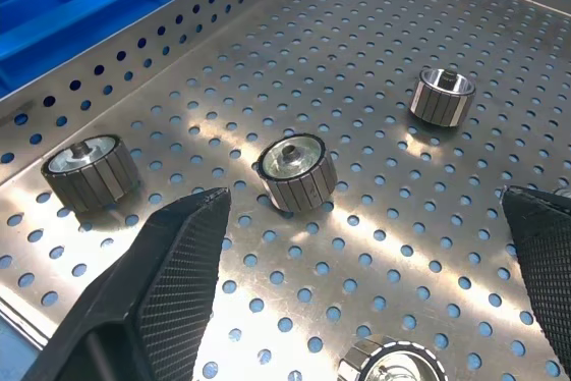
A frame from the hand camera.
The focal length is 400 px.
Q1. the roller near (296,171), width
[cm] Leave out the unit.
A1. 3.7

Q2. camera to the roller near (296,171) distance pls
[cm] Leave out the unit.
A2. 21.4

